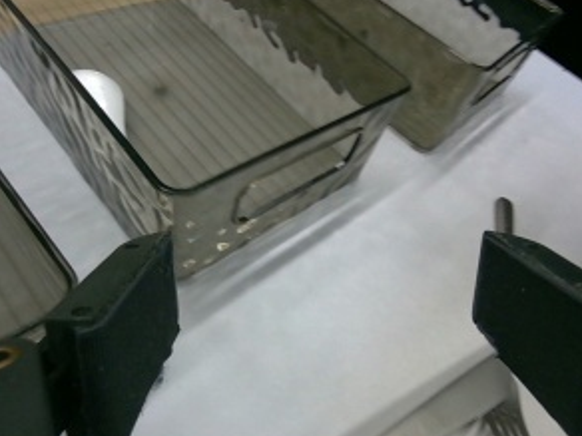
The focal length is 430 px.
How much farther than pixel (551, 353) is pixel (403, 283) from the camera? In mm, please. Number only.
175

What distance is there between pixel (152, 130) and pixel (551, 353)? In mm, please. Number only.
250

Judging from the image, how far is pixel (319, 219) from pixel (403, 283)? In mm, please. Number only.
62

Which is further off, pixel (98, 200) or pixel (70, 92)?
pixel (98, 200)

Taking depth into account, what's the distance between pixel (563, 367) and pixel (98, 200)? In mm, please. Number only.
226

